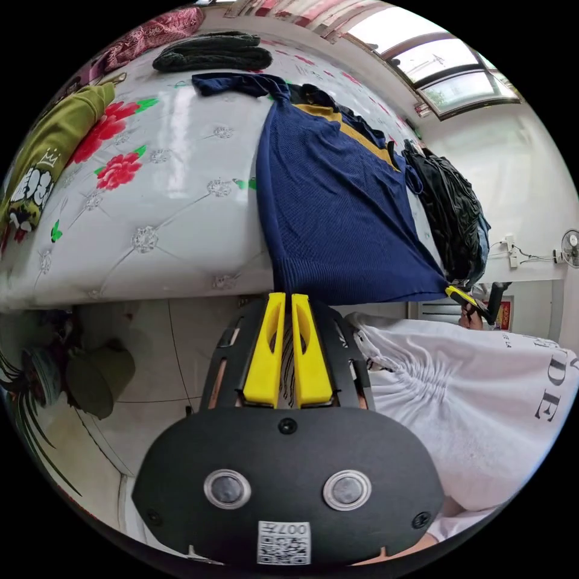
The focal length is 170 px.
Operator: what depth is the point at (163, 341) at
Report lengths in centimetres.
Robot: 75.6
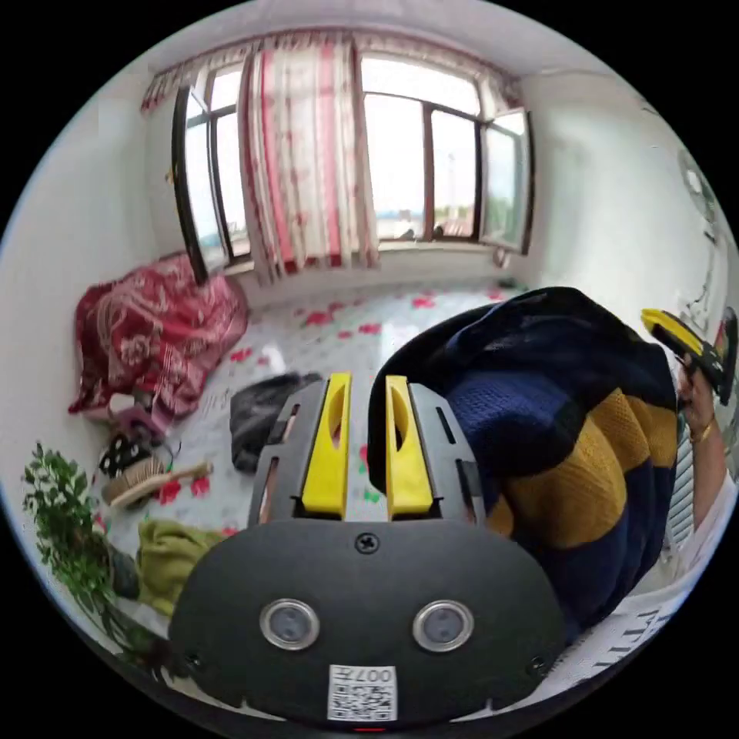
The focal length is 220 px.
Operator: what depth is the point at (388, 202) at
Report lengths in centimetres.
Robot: 159.3
